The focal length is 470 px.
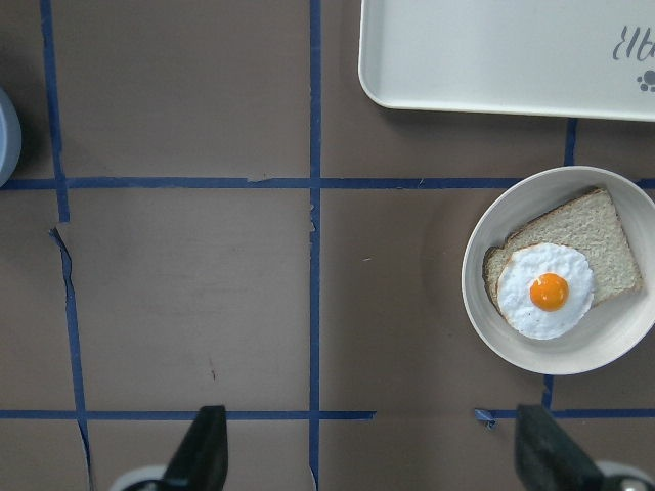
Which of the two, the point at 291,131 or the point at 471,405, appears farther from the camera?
the point at 471,405

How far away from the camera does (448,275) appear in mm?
468

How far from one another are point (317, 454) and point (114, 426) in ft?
0.700

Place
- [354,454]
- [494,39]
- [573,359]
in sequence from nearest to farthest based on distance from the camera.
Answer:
[494,39]
[573,359]
[354,454]

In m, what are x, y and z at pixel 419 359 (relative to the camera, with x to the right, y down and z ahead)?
(0.090, 0.114, 0.482)

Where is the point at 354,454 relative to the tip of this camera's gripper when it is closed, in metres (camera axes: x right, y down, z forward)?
(0.013, 0.160, 0.338)

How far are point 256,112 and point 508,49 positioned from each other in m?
0.236

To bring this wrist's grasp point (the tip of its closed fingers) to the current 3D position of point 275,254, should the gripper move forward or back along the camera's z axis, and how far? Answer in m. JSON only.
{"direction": "forward", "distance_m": 0.302}

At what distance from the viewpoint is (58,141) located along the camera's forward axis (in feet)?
1.450

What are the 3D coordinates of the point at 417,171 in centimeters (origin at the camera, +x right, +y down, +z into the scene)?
(8.2, -7.2, 45.0)

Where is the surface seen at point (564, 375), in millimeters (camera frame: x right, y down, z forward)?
(241, 132, 488)

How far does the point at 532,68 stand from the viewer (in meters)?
0.433

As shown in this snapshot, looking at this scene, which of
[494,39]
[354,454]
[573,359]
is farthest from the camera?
[354,454]

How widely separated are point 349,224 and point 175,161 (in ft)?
0.573

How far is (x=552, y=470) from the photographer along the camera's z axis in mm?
121

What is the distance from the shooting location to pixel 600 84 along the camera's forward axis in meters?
0.436

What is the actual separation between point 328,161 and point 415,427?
11.31 inches

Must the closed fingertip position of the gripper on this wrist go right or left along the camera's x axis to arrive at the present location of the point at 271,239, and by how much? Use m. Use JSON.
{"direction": "left", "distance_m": 0.069}

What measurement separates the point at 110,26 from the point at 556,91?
41.0cm

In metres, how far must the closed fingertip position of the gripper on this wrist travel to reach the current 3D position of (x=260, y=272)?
0.317

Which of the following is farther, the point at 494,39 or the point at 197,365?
the point at 197,365

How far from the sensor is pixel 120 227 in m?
0.456

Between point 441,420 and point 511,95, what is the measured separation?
329 millimetres

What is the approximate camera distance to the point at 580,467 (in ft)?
0.362

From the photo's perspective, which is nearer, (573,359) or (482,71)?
(482,71)

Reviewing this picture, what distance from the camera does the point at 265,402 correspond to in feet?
1.601

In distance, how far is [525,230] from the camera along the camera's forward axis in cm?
44.4
